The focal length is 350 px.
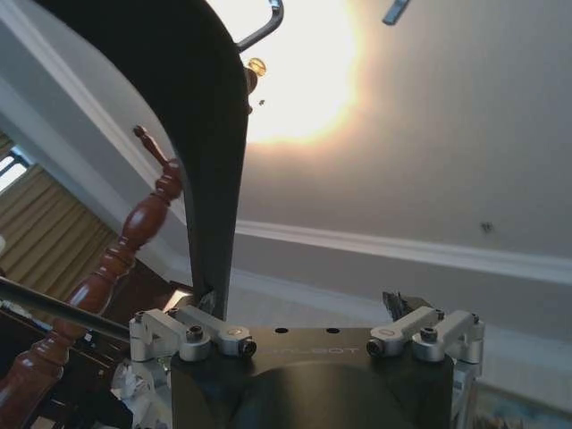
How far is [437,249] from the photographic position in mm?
2668

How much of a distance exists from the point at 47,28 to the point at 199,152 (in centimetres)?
342.6

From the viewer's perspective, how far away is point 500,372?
2801mm

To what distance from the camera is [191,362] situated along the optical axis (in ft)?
0.375

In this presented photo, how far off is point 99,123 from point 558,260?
3825 mm

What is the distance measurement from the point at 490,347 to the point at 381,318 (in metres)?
0.932

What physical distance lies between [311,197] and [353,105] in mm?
997

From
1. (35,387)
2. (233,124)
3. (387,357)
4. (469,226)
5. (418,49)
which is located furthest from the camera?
(469,226)

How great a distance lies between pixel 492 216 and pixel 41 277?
192.60 inches

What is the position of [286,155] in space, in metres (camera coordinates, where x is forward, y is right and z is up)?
(2.625, 0.035, 0.461)

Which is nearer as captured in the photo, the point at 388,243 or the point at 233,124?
the point at 233,124

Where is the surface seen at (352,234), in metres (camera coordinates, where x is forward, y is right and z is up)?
(3.055, 0.616, -0.149)

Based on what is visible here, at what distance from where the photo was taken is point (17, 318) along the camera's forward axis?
2.552m

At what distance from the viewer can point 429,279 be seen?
2841 mm

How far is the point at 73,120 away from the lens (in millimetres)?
3367

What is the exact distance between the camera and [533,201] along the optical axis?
2.013m

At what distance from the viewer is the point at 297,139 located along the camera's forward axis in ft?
8.011

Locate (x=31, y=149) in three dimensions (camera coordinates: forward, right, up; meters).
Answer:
(3.901, -2.811, 0.765)

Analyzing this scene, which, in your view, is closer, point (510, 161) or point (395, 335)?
point (395, 335)

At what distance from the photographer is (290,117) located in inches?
91.04

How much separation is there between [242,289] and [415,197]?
264.1cm

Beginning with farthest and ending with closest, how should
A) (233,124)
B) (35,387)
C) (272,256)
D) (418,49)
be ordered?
(272,256), (418,49), (35,387), (233,124)

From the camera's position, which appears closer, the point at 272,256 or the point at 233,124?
the point at 233,124
